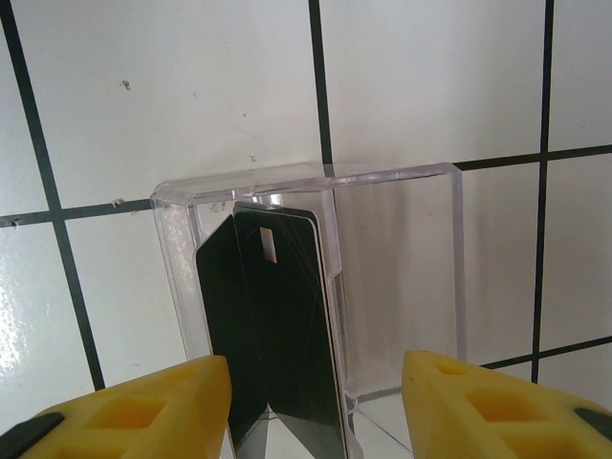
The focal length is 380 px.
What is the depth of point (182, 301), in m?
0.147
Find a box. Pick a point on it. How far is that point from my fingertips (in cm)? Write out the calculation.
Where the fingertips would meet: at (314, 372), depth ≈ 9.3 cm
Box: at (283, 267), depth ≈ 10.9 cm
Forward = object depth - fingertip depth = 10.9 - 9.3 = 1.6 cm
Right of the fingertips ≈ -0.8 cm
Down from the fingertips ≈ -2.5 cm
Total distance = √(forward² + right² + down²) = √(1.6² + (-0.8)² + (-2.5)²) = 3.1 cm
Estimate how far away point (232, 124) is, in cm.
13.9
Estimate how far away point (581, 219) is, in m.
0.179
